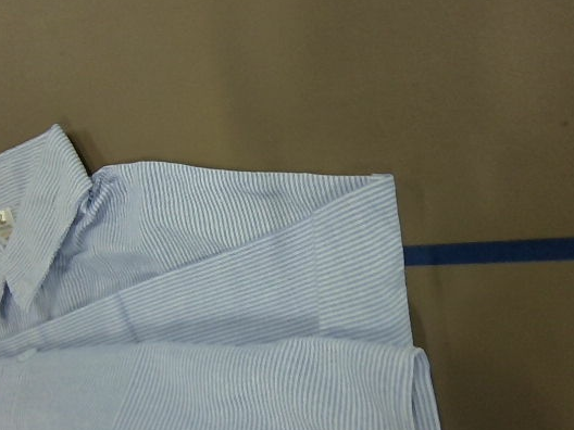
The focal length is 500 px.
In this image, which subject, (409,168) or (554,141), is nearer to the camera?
(554,141)

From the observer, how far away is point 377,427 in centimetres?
22.2

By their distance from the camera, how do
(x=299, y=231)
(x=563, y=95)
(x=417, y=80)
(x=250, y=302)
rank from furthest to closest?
(x=250, y=302) > (x=299, y=231) > (x=417, y=80) > (x=563, y=95)

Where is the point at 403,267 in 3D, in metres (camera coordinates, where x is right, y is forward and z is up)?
(0.055, 0.236, -0.025)

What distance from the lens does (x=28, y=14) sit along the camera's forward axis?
0.326m

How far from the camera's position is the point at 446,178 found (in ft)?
0.742

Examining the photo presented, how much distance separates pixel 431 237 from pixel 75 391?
9.52 inches

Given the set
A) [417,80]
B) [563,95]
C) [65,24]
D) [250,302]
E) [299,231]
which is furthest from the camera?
[65,24]

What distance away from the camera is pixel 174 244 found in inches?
11.41

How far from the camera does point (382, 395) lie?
222mm

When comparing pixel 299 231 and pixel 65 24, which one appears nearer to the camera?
pixel 299 231

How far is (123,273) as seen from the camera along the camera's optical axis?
1.022 feet

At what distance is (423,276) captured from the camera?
0.776ft

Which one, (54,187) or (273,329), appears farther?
(54,187)

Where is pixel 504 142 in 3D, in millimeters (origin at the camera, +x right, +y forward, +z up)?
(94, 213, 31)

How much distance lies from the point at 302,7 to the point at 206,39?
57 mm

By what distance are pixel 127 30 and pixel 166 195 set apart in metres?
0.098

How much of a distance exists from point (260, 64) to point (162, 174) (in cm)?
8.4

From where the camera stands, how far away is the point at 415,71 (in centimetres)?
22.6

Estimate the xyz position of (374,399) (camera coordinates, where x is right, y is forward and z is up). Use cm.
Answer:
(3.9, 22.4, -8.3)

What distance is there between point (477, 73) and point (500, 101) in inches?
0.62

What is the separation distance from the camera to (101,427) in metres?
0.301

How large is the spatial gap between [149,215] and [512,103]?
202 mm
